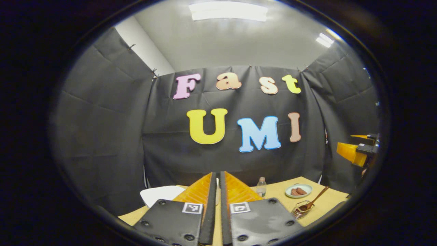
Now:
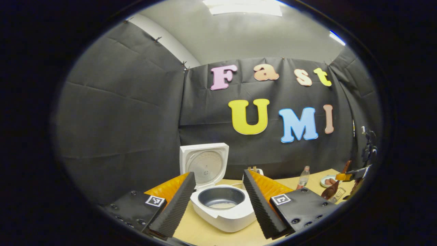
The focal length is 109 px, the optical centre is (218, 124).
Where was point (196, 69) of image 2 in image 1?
[163, 77]
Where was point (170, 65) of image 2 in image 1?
[139, 73]
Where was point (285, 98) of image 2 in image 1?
[246, 107]
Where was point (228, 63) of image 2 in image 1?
[194, 71]
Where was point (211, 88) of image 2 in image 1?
[174, 97]
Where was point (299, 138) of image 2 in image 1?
[259, 148]
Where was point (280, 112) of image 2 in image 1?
[239, 121]
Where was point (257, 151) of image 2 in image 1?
[214, 160]
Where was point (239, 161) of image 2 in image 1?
[197, 170]
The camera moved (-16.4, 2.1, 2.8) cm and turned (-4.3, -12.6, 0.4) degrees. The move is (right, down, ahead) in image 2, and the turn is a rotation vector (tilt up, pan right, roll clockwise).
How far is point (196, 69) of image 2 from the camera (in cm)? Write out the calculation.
Match in image 1: (163, 77)
Lens distortion: too large to triangulate
Depth by eye ≈ 122.6 cm
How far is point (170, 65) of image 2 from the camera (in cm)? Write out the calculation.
Match in image 1: (139, 73)
Lens distortion: too large to triangulate
Depth by eye ≈ 97.3 cm
